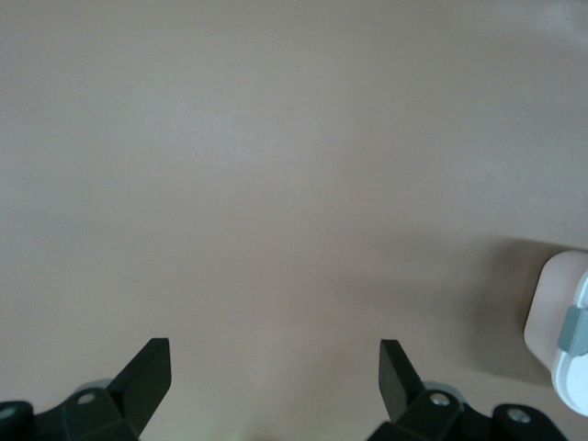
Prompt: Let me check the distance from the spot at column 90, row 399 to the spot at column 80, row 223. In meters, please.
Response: 0.696 meters

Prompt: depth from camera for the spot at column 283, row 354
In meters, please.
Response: 0.690 meters

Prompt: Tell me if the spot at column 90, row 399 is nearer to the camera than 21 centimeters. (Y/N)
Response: Y

